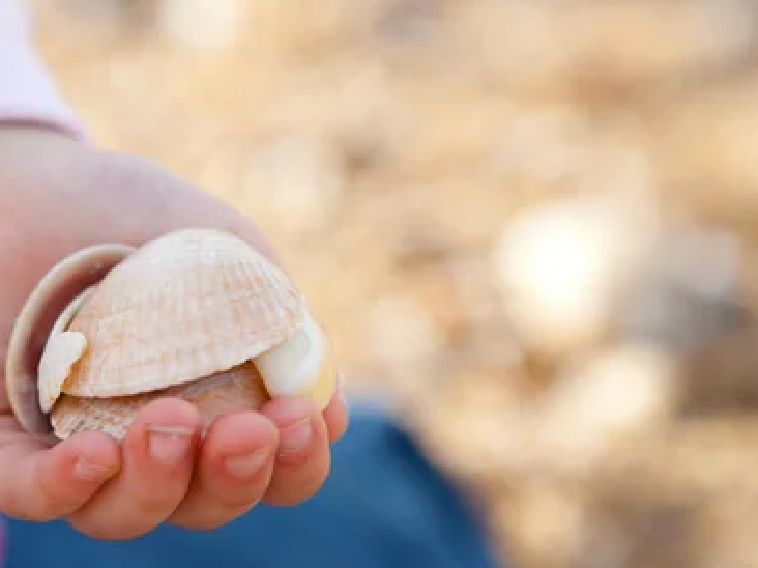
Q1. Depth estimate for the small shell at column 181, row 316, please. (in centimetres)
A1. 25.5 cm

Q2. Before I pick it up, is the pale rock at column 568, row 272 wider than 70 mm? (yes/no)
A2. no

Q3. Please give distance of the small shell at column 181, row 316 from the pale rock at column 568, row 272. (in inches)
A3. 11.0 in

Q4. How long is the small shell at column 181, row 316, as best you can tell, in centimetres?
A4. 3.4 cm

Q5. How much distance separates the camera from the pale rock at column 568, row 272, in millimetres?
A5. 514 mm

